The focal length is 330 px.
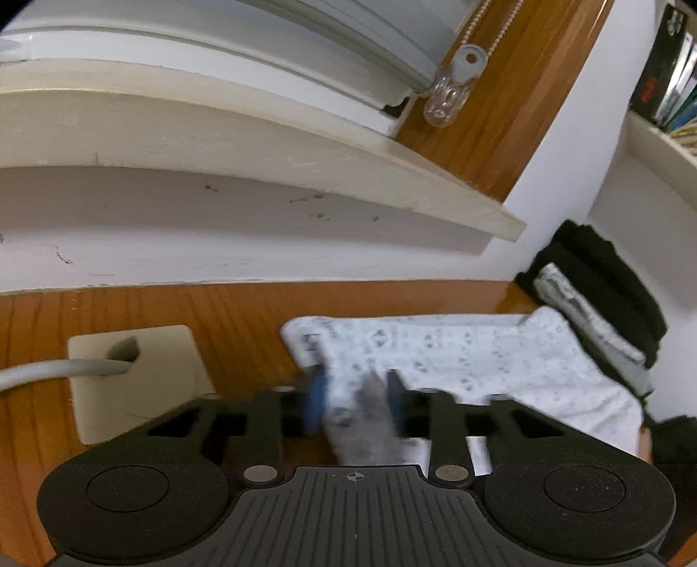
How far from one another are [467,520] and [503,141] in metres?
0.288

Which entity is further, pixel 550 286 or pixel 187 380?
pixel 550 286

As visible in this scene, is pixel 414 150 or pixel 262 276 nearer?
pixel 262 276

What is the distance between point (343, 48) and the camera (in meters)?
0.201

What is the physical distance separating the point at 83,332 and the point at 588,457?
196 mm

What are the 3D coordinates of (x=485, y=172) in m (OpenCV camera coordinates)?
(0.117, -0.114, 0.260)

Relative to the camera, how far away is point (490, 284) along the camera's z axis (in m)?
0.470

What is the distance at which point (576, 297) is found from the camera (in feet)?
1.639

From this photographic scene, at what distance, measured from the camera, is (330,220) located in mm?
215

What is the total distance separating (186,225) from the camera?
15.3cm

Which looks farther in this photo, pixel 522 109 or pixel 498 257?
pixel 498 257

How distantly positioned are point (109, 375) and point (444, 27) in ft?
1.143

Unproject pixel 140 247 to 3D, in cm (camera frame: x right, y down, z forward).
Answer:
(-11.3, -2.8, 14.2)

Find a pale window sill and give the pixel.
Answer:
(262,144)

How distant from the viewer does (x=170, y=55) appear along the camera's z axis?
14.1 centimetres

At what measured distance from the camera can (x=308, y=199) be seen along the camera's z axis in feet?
0.631

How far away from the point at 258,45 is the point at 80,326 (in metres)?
0.211

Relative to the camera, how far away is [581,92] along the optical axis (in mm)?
290
